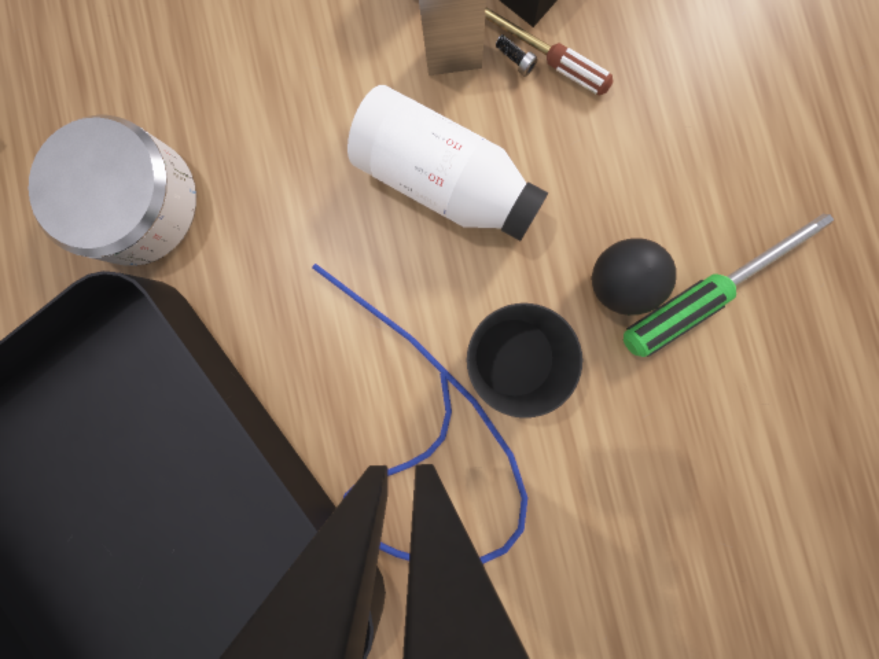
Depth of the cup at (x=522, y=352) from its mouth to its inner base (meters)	0.042
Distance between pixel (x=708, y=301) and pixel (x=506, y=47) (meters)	0.194
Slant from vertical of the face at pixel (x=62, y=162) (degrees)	90
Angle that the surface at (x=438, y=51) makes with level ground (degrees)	90
